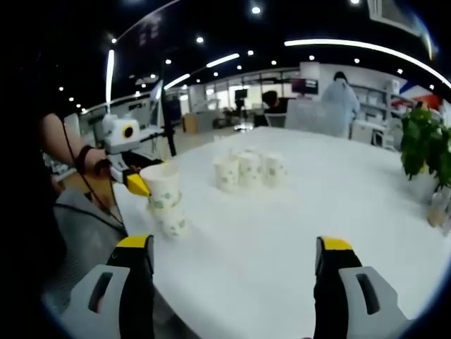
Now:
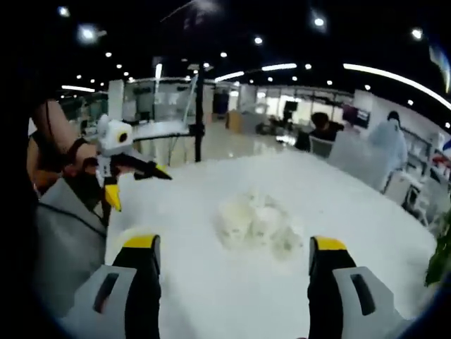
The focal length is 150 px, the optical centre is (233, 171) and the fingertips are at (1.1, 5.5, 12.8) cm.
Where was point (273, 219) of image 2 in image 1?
[255, 157]
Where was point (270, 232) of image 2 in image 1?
[257, 166]
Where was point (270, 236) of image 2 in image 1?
[257, 170]
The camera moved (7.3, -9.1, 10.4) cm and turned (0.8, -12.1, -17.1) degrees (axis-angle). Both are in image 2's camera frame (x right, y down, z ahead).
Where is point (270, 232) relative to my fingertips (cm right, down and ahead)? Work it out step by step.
Same point in image 1: (257, 166)
Lens distortion: too large to triangulate
Depth by eye ≈ 26.2 cm
Right of the camera ≈ 7.2 cm
Down from the camera ≈ 11.5 cm
From the fingertips = (right, down, depth) − fingertips = (7.2, 11.5, 26.2) − (1.1, 5.5, 12.8) = (6.1, 6.0, 13.4) cm
Between the fingers? no
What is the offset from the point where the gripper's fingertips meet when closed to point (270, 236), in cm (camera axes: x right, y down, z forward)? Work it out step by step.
Same point in image 1: (257, 170)
Lens distortion: too large to triangulate
Depth by eye ≈ 26.5 cm
Right of the camera ≈ 7.3 cm
Down from the camera ≈ 12.4 cm
From the fingertips = (right, down, depth) − fingertips = (7.3, 12.4, 26.5) − (1.1, 5.5, 12.8) = (6.2, 6.9, 13.7) cm
Between the fingers? no
